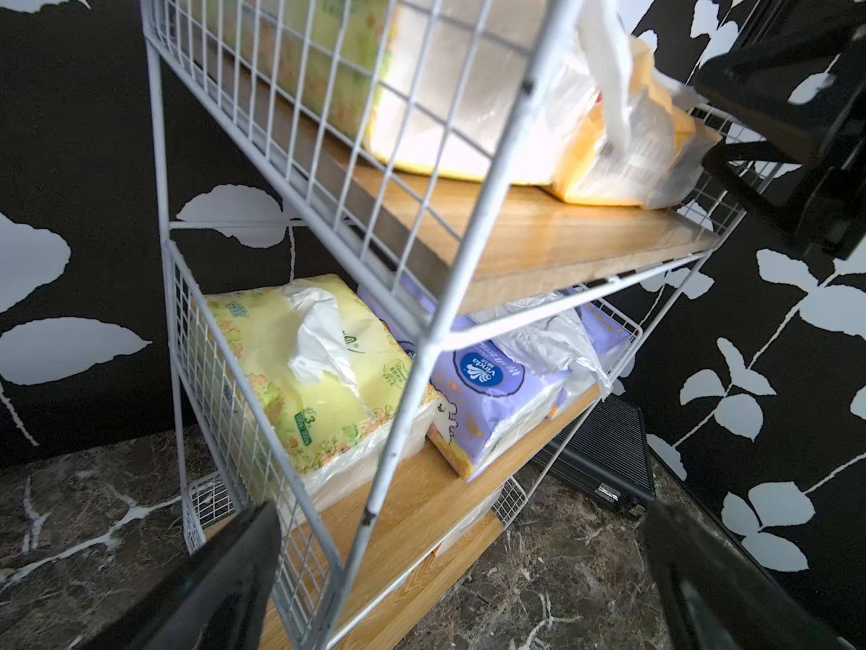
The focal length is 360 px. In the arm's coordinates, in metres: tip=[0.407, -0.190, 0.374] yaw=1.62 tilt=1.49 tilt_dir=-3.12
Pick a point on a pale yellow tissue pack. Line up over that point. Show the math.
Pale yellow tissue pack: at (332, 427)
Where the gripper would land: below the picture
Error right in the picture ≈ -0.047 m
Error up in the picture ≈ 0.063 m
Picture right, in the arm's axes = (cos(yaw), sin(yaw)) = (cos(1.62), sin(1.62)) = (-0.049, 0.999)
Picture up, in the arm's axes = (-sin(yaw), cos(yaw)) = (-0.999, -0.049)
Move = error right * picture right + error up * picture up = -0.047 * (-0.049, 0.999) + 0.063 * (-0.999, -0.049) = (-0.061, -0.050) m
Target = tip + move = (0.407, -0.190) + (-0.061, -0.050) = (0.346, -0.240) m
Distance to move = sqrt((-0.061)^2 + (-0.050)^2) = 0.079 m
Lined up before the move (within 0.02 m)? 0.079 >= 0.02, so no
